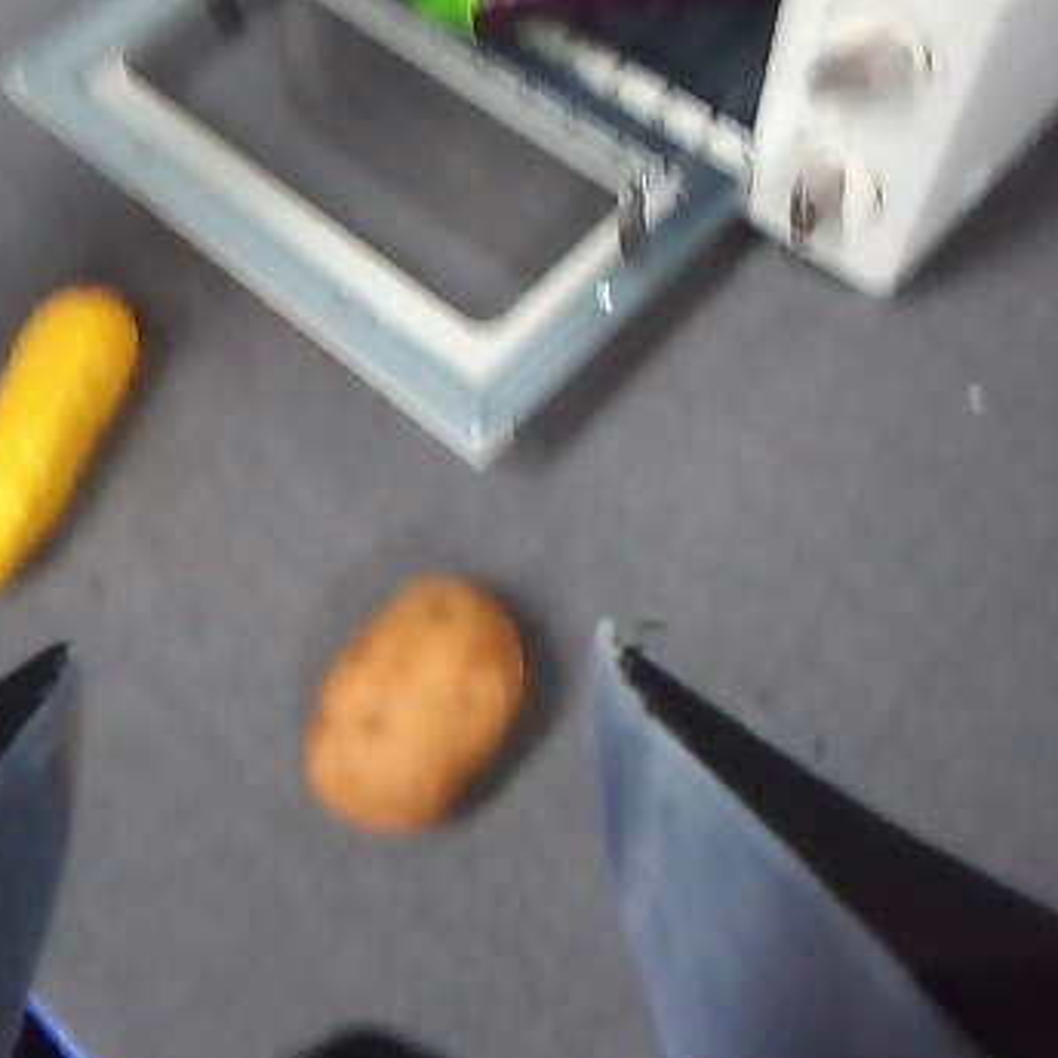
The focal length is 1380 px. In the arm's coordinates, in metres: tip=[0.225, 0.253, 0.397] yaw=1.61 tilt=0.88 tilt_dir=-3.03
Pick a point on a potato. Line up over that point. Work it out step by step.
Potato: at (422, 693)
Spot straight below the gripper: (437, 1034)
Offset right in the picture ≈ 0.000 m
Offset up in the picture ≈ 0.098 m
Picture right, in the arm's axes = (cos(yaw), sin(yaw)) = (cos(1.61), sin(1.61)) = (-0.039, 0.999)
Picture up, in the arm's axes = (-sin(yaw), cos(yaw)) = (-0.999, -0.039)
Move = offset right × picture right + offset up × picture up = 0.000 × (-0.039, 0.999) + 0.098 × (-0.999, -0.039) = (-0.098, -0.004) m
New position = tip + move = (0.225, 0.253) + (-0.098, -0.004) = (0.127, 0.249) m
Distance to move = √((-0.098)² + (-0.004)²) = 0.098 m
Lined up before the move (within 0.02 m)? 0.098 ≥ 0.02, so no
